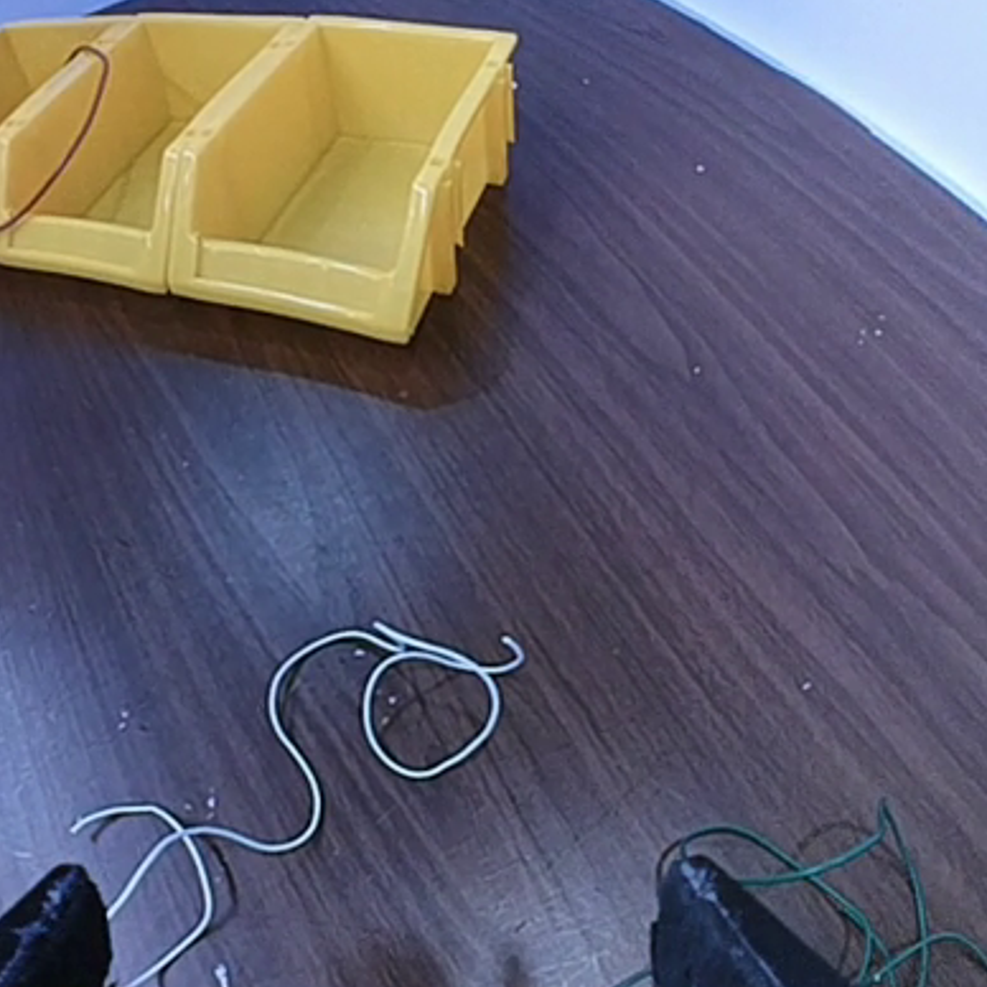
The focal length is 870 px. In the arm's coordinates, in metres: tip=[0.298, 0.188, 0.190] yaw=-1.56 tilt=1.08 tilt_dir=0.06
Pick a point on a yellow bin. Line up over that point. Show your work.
Yellow bin: pixel (342, 161)
Spot straight below the gripper: (438, 984)
Gap right in the image ≈ -0.032 m
Gap up in the image ≈ 0.406 m
Image right, in the arm's axes = (cos(yaw), sin(yaw)) = (cos(-1.56), sin(-1.56)) = (0.011, -1.000)
Image up, in the arm's axes = (-sin(yaw), cos(yaw)) = (1.000, 0.011)
Move = gap right × image right + gap up × image up = -0.032 × (0.011, -1.000) + 0.406 × (1.000, 0.011) = (0.406, 0.036) m
Target = tip + move = (0.298, 0.188) + (0.406, 0.036) = (0.704, 0.224) m
Length of the move = √(0.406² + 0.036²) = 0.408 m
Lined up before moving (within 0.02 m)? 0.408 ≥ 0.02, so no
